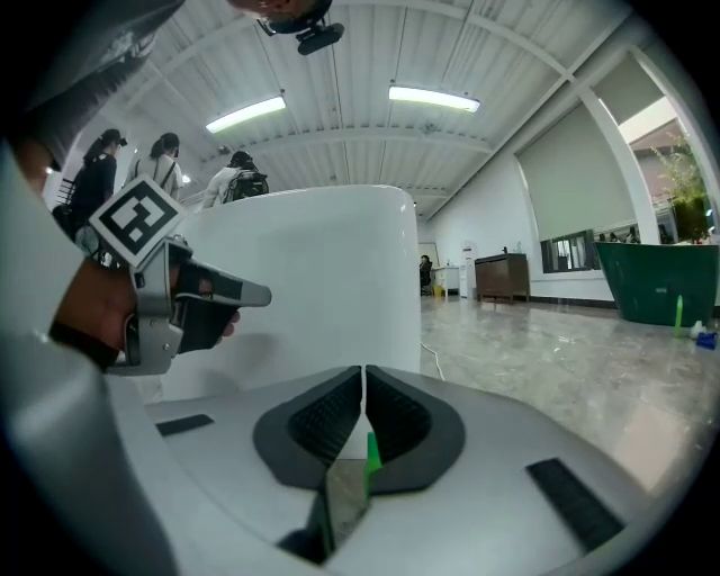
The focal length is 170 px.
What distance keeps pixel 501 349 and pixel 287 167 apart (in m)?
4.267

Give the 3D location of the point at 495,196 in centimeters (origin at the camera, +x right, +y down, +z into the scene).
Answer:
(253.5, -165.6, 248.9)

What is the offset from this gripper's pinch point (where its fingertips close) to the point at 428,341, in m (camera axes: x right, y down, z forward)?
(0.438, 0.315, 0.911)

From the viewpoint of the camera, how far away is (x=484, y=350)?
0.759 meters

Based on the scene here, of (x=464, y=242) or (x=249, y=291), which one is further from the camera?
(x=464, y=242)

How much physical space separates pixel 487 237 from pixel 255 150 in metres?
4.606

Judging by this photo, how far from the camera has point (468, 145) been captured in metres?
2.097

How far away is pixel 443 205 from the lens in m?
4.413

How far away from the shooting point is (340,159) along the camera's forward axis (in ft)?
9.586

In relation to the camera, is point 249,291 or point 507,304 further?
point 507,304

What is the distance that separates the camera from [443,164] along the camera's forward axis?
2958 mm

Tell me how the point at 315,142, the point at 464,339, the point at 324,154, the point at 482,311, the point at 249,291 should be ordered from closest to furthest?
the point at 249,291, the point at 464,339, the point at 482,311, the point at 315,142, the point at 324,154

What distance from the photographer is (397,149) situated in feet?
8.637

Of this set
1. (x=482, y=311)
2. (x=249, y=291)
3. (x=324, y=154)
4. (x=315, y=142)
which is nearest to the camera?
(x=249, y=291)

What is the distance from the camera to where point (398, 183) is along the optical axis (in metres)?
3.836

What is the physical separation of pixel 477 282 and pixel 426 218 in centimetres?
299.1

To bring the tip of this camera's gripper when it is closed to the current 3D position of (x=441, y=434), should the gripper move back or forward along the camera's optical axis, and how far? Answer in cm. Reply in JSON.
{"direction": "back", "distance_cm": 5.2}

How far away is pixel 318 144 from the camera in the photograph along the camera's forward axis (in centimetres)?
248.3

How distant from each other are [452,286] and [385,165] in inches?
128.99

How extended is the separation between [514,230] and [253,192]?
356.1cm

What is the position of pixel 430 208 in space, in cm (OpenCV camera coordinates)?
(211.4, -230.1, 471.6)

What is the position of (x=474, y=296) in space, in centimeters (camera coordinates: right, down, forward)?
(235.0, 25.6, 313.9)

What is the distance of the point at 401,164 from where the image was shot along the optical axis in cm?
310.1

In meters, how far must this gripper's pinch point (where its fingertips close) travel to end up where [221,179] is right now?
1.495

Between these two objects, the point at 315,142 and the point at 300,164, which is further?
the point at 300,164

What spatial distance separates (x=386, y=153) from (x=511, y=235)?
2721mm

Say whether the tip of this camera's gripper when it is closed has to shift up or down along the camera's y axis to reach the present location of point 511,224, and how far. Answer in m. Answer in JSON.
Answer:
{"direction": "up", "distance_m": 1.073}
